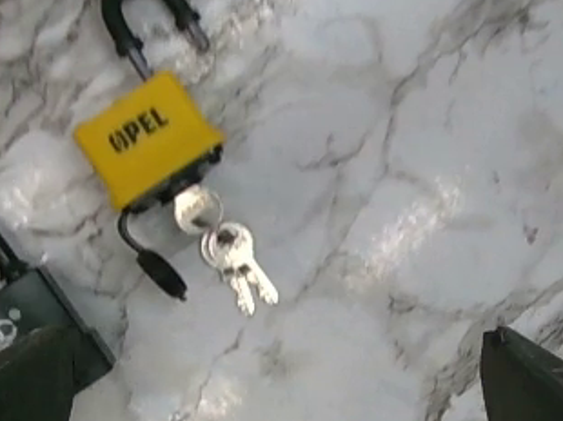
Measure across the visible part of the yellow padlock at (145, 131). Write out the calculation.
Real size: about 4.8 cm
Edges: (88, 120), (220, 146)
Size in the image = sqrt((220 - 88)^2 + (146 - 120)^2) = 135 px
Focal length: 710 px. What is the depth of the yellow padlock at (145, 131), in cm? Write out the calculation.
Distance = focal length * real size / size in the image = 710 * 4.8 / 135 = 25.2 cm
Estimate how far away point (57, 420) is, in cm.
13.8
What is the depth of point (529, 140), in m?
0.32
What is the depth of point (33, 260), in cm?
27.7
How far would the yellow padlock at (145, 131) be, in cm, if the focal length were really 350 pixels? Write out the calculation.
Distance = focal length * real size / size in the image = 350 * 4.8 / 135 = 12.4 cm
